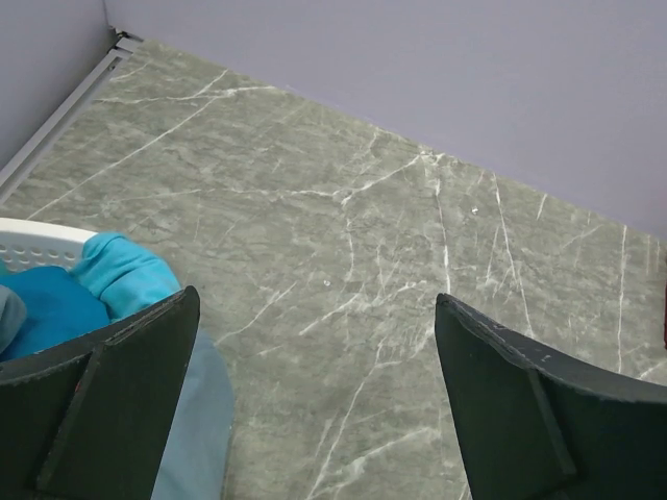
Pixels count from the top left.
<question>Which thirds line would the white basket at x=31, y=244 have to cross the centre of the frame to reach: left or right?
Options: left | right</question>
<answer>right</answer>
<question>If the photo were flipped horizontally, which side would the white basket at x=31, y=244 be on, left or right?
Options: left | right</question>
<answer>right</answer>
